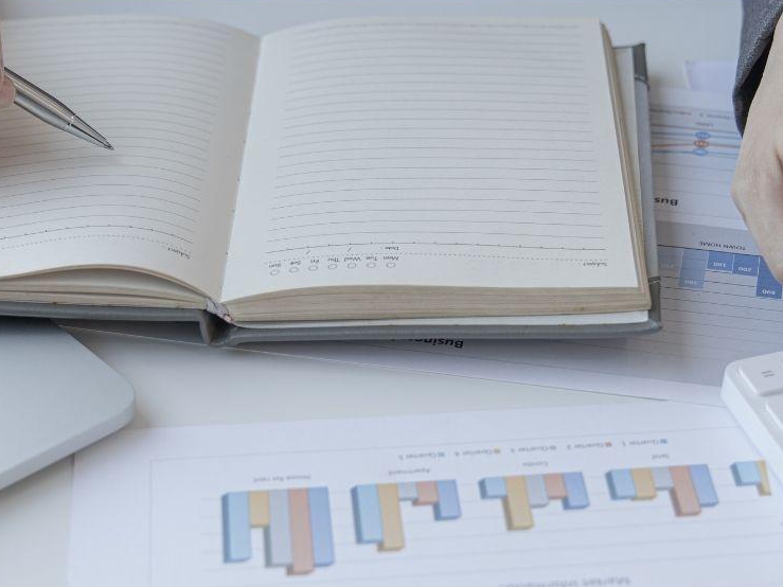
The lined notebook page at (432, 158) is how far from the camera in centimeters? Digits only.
60.4
